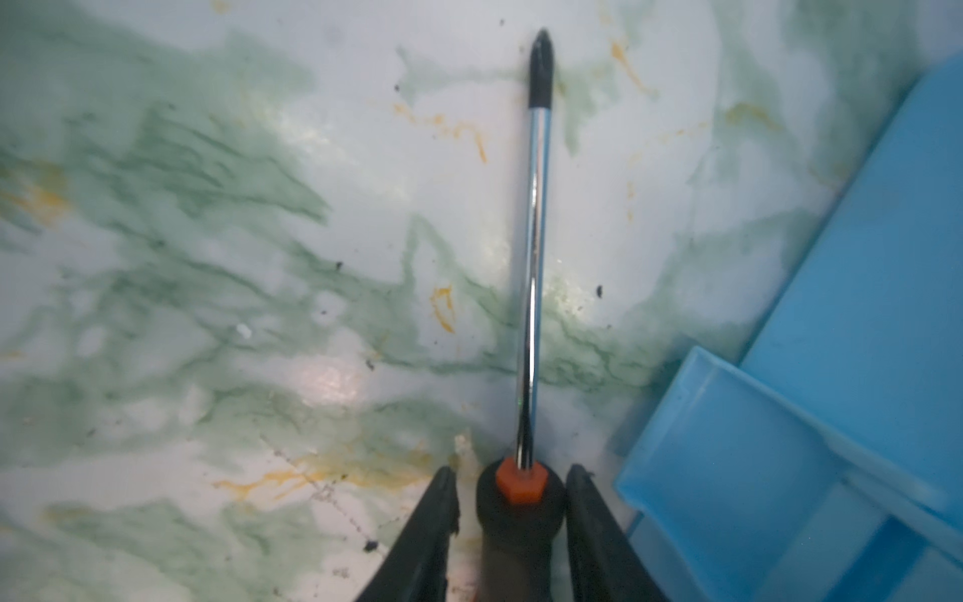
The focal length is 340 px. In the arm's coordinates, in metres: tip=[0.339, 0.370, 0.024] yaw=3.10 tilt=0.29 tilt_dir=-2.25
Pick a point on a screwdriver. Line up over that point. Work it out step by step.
Screwdriver: at (533, 261)
Going straight down, the gripper lands at: (504, 484)
Offset right in the image ~ 0.008 m
Offset up in the image ~ 0.058 m
Image right, in the arm's axes = (cos(yaw), sin(yaw)) = (cos(3.10), sin(3.10)) = (-0.999, 0.042)
Image up, in the arm's axes = (-sin(yaw), cos(yaw)) = (-0.042, -0.999)
Move = offset right * image right + offset up * image up = 0.008 * (-0.999, 0.042) + 0.058 * (-0.042, -0.999) = (-0.010, -0.058) m
New position = tip + move = (0.339, 0.370) + (-0.010, -0.058) = (0.329, 0.312) m
Length of the move = sqrt((-0.010)**2 + (-0.058)**2) = 0.059 m
Already lined up (within 0.02 m)? 0.059 >= 0.02, so no
